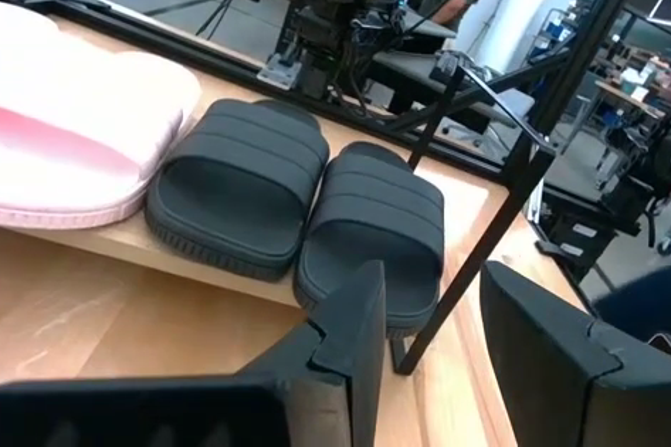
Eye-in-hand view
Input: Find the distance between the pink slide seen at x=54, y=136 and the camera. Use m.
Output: 0.245m
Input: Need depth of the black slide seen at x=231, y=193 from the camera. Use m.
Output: 0.273m
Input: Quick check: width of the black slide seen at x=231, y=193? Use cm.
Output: 8.9cm
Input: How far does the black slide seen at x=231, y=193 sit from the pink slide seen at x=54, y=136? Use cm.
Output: 9.6cm
